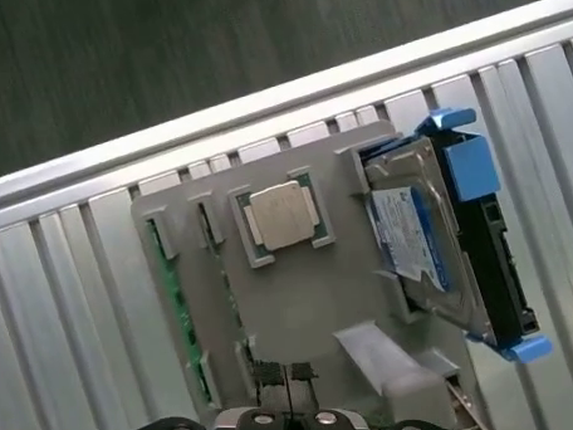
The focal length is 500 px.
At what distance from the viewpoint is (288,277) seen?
1.216 ft

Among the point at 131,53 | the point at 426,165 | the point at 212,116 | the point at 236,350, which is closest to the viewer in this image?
the point at 426,165

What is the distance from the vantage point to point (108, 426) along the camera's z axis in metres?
0.371

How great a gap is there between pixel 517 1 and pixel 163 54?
92.1cm

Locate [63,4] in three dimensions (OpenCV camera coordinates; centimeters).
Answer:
(-55.4, -52.3, 117.1)

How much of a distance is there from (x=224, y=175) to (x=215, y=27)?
95.4 centimetres

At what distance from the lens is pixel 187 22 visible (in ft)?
3.936

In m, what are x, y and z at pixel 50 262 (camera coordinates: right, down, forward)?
(-0.180, 0.036, 0.369)

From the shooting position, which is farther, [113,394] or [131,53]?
[131,53]

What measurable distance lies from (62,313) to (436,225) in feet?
0.919

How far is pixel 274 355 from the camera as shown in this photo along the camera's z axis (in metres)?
0.371

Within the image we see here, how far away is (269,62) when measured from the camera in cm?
121.9

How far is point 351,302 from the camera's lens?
0.376m

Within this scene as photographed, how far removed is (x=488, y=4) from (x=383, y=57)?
1.079m

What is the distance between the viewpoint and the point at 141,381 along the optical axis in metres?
0.373

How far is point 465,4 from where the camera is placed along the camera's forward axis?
1.271 meters

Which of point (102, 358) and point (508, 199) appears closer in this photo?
point (102, 358)

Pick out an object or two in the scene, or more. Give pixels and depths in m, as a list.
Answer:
- grey parts holder (292, 307): 0.371 m
- ribbed metal worktop (10, 314): 0.364 m
- square silver processor chip (284, 215): 0.358 m
- ram (174, 293): 0.347 m
- hard drive (411, 231): 0.290 m
